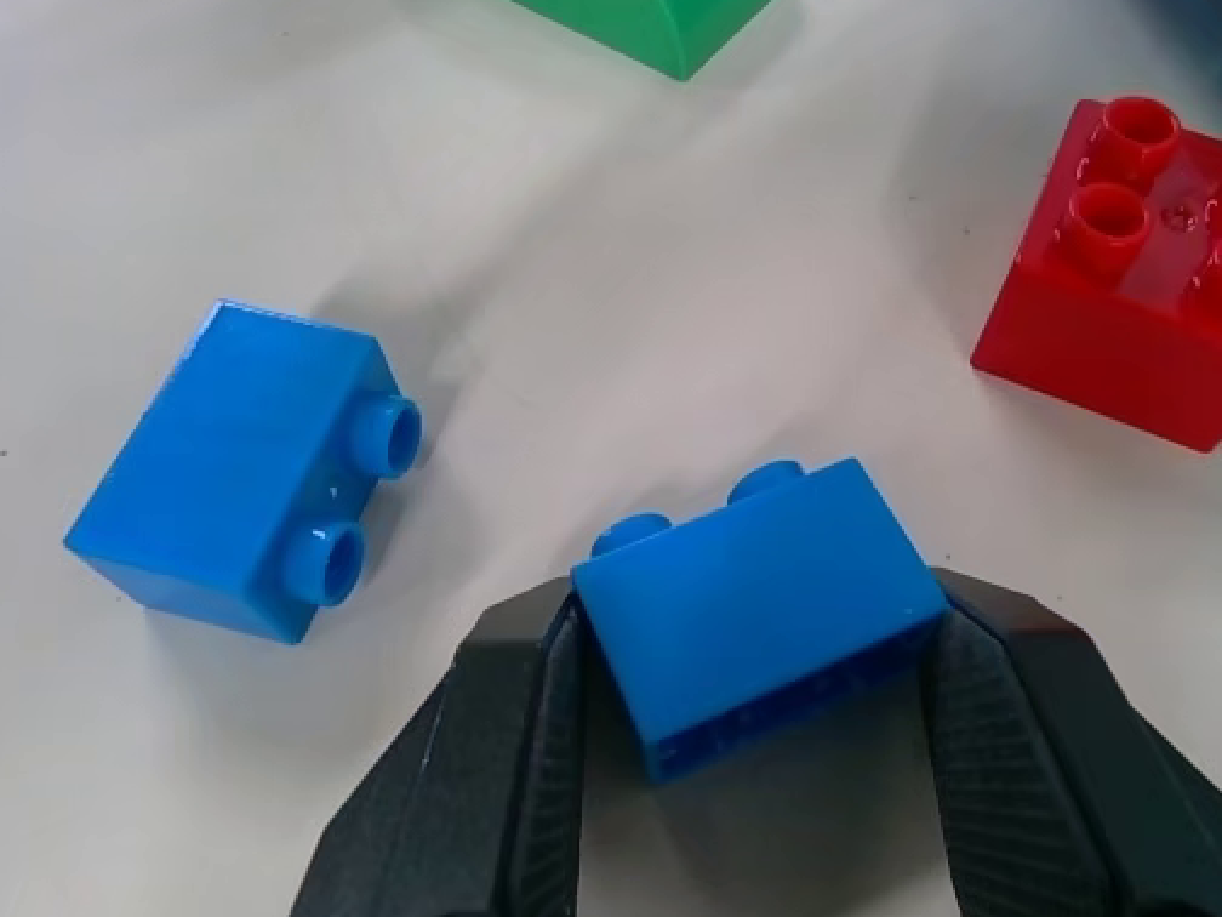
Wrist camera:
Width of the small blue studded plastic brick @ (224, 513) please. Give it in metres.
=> 0.025m
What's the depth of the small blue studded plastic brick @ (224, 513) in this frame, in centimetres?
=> 9.1cm
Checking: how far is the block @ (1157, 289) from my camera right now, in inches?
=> 4.1in
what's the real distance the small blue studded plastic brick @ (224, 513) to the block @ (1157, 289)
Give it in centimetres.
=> 9.9cm
